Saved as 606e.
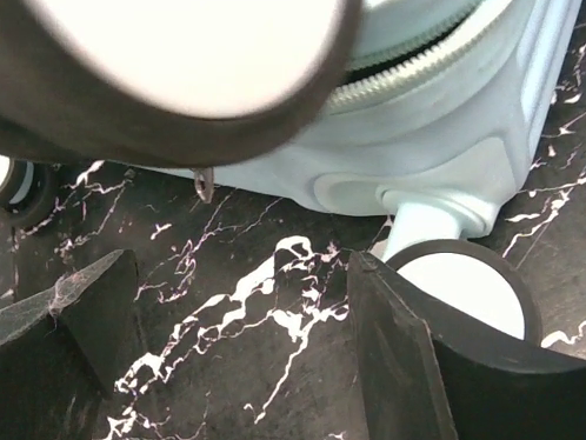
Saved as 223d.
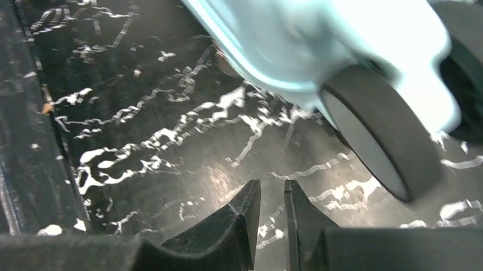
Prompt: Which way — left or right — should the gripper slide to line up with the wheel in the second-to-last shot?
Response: right

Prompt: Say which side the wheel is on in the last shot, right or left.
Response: right

